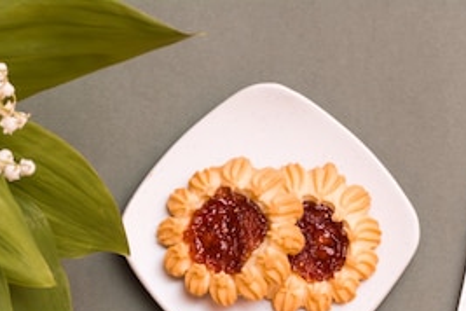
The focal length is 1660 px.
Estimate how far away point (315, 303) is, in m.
0.765
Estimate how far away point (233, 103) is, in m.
0.770
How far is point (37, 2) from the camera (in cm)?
63.2
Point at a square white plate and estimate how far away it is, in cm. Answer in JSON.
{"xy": [267, 144], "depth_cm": 77.5}
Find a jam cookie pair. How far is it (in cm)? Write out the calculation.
Location: (271, 236)
Endpoints: (159, 228), (377, 243)
Span in pixels = √((377 − 159)² + (243 − 228)²) = 219 px
True span ≈ 10.1 cm
Distance = focal length × true span ÷ span in pixels = 1660 × 10.1 ÷ 219 = 76.6 cm
